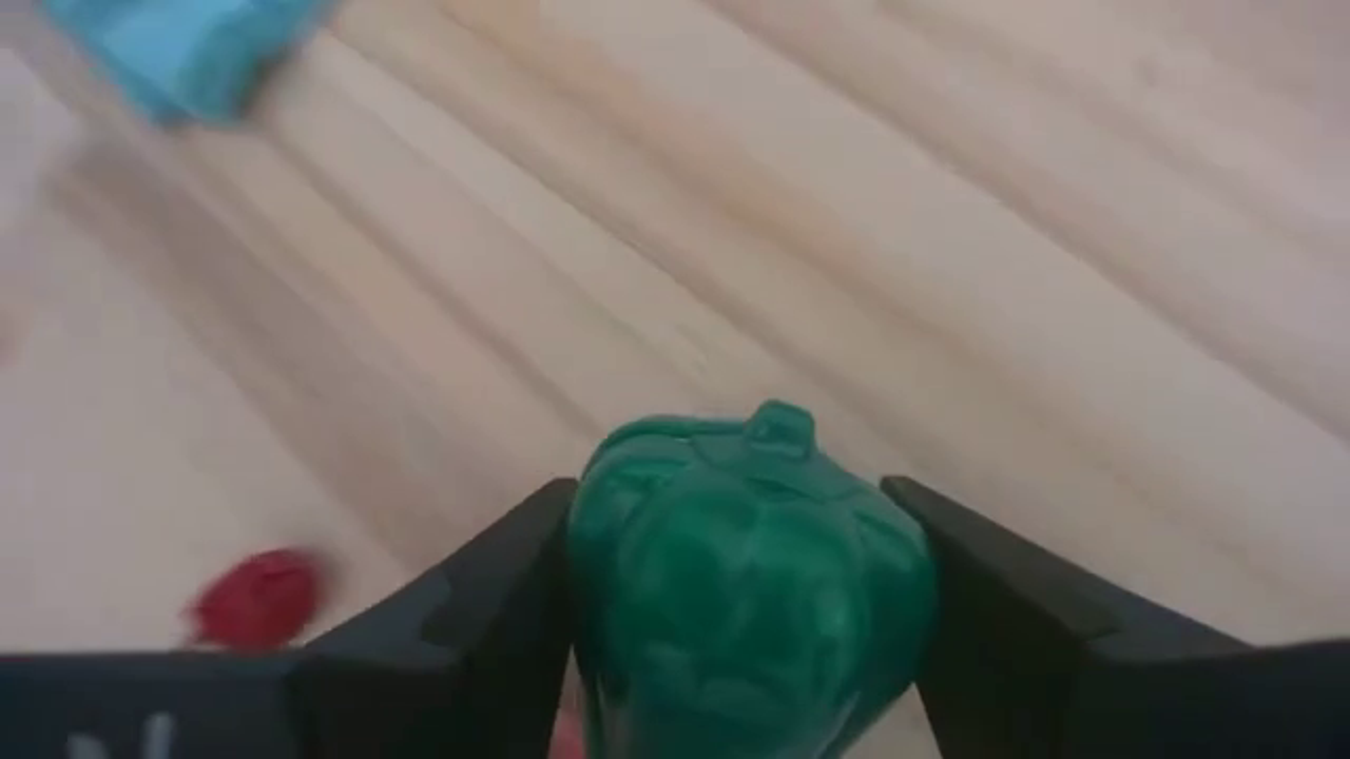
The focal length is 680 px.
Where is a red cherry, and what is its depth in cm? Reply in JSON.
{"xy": [256, 608], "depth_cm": 14.7}
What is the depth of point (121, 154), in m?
0.182
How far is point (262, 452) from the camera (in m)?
0.163
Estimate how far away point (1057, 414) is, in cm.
13.9
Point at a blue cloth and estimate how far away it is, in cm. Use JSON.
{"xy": [184, 51], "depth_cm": 17.2}
